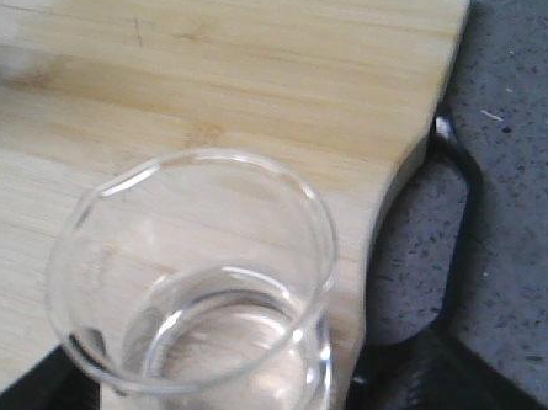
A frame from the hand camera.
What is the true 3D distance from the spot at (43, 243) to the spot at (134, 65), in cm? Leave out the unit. 8.7
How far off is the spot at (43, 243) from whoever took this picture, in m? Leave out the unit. 0.182
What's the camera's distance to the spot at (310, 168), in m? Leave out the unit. 0.193
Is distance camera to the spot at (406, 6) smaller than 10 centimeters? no
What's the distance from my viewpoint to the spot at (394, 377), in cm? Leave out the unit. 16.6
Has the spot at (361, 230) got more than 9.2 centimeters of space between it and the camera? yes
